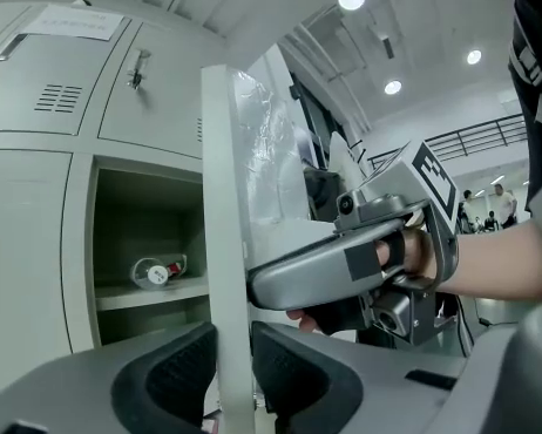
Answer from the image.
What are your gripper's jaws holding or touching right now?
The black jaws are on either side of the edge of an open, pale locker door.
Which one is less deep in the scene, pixel (237, 230) or pixel (329, 188)?
pixel (237, 230)
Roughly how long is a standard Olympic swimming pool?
50 metres
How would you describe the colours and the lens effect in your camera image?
Muted colours, with wide-angle distortion
How far do you reckon the open door at pixel (223, 198) is from pixel (104, 226)? A rough figure will do.
56 centimeters
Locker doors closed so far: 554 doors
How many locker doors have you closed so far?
554 doors
please estimate depth for pixel (304, 96)
A rough figure will do.
374 centimeters
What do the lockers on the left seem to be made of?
Painted metal
Looking at this photo, what's the depth of the open door at pixel (223, 198)? A rough figure will do.
10 centimeters
